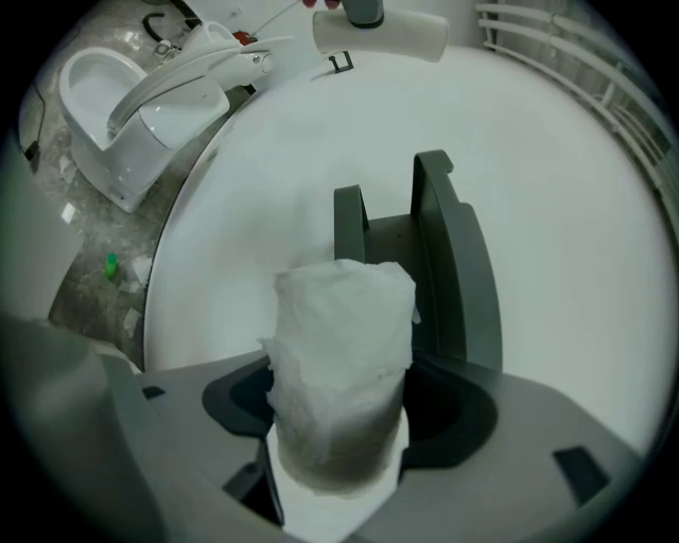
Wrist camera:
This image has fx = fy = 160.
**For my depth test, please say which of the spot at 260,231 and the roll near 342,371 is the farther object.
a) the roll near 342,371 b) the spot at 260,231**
b

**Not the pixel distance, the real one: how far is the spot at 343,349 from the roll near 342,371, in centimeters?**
1.1 cm.

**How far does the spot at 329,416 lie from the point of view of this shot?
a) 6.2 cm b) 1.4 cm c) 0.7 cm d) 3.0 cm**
a

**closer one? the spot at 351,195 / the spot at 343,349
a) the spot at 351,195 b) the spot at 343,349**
b

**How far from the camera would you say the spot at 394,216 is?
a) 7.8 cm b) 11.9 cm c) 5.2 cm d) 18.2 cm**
d

